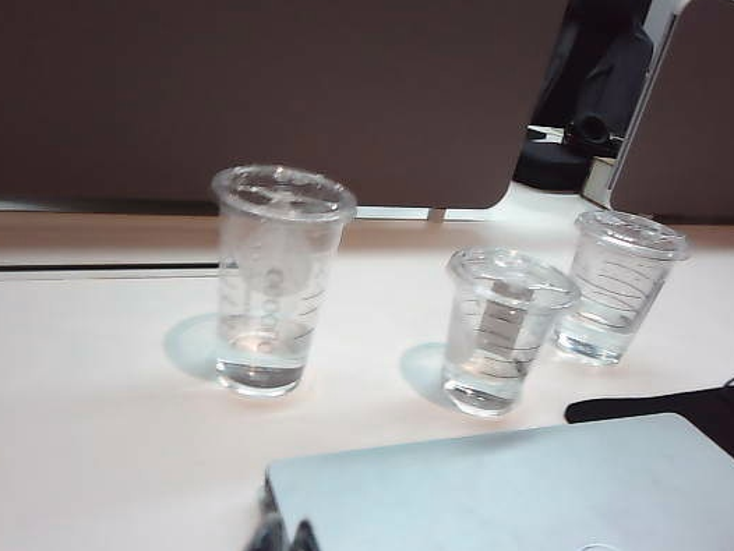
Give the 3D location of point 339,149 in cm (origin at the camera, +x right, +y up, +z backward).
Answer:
(-3.2, 14.8, -75.1)

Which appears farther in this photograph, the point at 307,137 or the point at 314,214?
the point at 307,137

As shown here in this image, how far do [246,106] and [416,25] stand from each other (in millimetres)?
207

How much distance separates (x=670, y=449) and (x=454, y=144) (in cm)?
47.4

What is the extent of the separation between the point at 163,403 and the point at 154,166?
0.331 meters

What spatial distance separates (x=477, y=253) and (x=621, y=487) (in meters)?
0.187

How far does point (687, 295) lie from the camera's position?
31.82 inches

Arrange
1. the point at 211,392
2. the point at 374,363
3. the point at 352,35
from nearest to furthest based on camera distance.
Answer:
the point at 211,392 < the point at 374,363 < the point at 352,35

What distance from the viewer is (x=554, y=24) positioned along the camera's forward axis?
77.5 centimetres

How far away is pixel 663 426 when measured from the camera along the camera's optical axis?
475mm

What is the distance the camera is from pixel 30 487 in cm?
34.4

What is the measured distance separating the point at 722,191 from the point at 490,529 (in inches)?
37.63

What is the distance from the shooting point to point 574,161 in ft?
3.780

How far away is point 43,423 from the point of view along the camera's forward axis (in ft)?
1.277

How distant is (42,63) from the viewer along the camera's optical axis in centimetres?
58.1

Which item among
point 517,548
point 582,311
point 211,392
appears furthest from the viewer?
point 582,311

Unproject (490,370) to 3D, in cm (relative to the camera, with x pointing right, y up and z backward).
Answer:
(9.0, -7.0, -46.5)

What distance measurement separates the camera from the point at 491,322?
1.448ft

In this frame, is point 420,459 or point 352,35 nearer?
point 420,459

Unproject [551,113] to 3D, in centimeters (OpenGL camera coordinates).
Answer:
(58.3, 51.1, -203.8)

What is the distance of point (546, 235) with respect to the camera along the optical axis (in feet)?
3.035

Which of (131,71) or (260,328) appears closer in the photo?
(260,328)

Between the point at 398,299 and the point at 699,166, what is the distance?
0.672m
